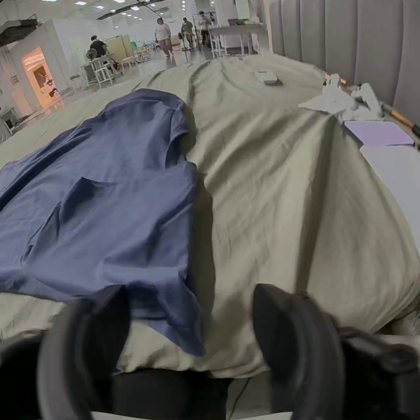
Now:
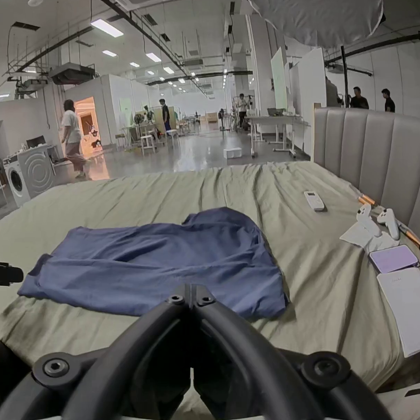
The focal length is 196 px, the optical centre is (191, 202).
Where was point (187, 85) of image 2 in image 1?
[142, 12]
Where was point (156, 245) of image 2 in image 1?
[66, 148]
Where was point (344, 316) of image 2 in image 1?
[310, 197]
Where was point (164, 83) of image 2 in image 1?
[116, 15]
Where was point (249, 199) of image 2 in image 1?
[184, 84]
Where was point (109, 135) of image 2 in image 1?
[64, 80]
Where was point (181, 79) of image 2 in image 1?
[134, 6]
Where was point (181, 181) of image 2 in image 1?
[116, 89]
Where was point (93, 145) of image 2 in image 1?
[50, 95]
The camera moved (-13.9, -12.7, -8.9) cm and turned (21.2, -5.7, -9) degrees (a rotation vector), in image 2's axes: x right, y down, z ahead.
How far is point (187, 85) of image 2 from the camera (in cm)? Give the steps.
In image 1: (142, 12)
Lens distortion: too large to triangulate
Depth by eye ≈ 676.6 cm
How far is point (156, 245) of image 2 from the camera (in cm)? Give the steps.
In image 1: (66, 148)
Lens distortion: too large to triangulate
Depth by eye ≈ 51.9 cm
